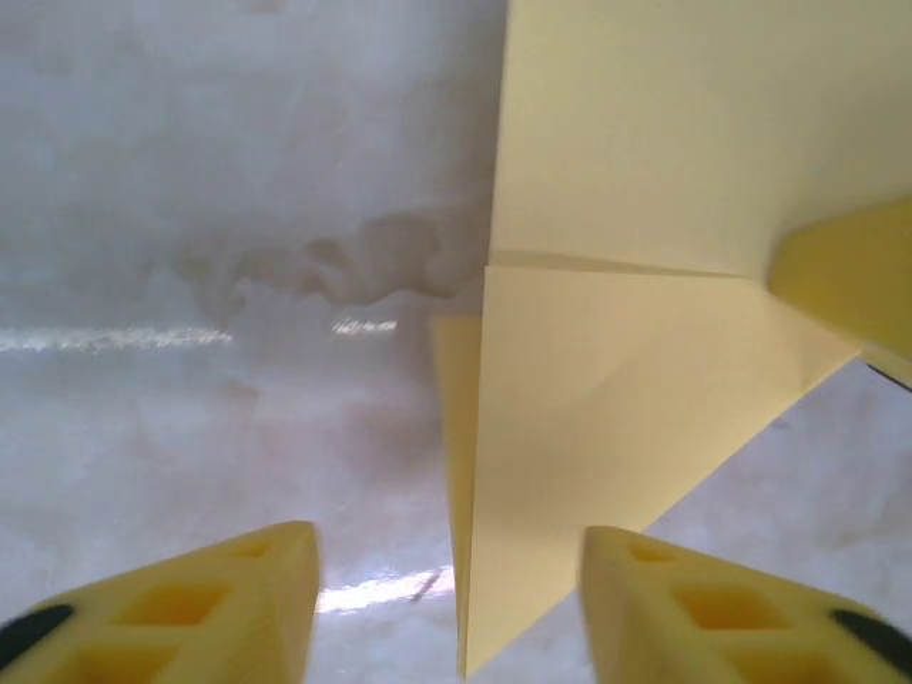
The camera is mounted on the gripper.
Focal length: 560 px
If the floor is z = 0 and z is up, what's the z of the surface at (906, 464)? around 0.0 centimeters
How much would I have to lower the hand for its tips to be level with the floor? around 8.0 centimeters
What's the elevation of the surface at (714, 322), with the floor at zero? around 7.0 centimeters
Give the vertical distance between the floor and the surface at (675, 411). around 6.6 centimeters
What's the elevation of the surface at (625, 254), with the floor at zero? around 6.6 centimeters
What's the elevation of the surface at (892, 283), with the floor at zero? around 10.4 centimeters
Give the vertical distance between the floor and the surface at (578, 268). around 6.4 centimeters
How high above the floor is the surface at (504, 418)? around 5.8 centimeters
